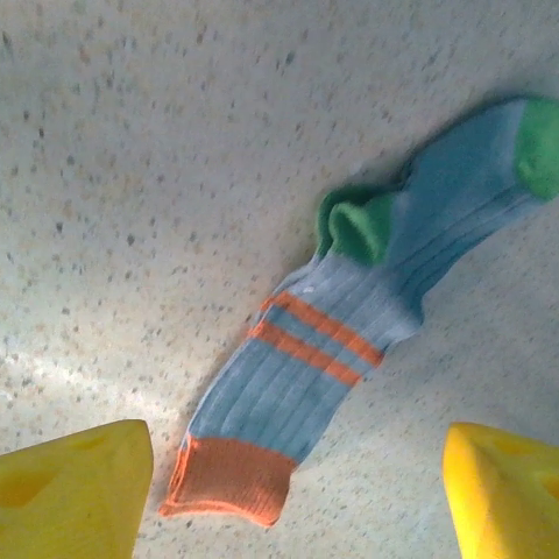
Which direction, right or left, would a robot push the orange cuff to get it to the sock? Right.
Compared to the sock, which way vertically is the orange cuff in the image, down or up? Down.
